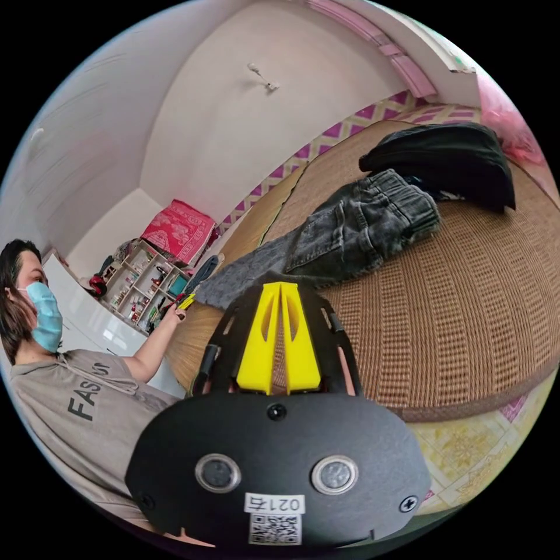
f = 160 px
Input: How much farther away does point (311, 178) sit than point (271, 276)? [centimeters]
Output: 63
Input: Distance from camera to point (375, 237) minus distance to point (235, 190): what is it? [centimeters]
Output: -221
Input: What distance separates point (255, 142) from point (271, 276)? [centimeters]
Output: 232
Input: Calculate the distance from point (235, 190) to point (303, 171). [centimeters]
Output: 140
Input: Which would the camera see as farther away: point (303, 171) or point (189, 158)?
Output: point (189, 158)
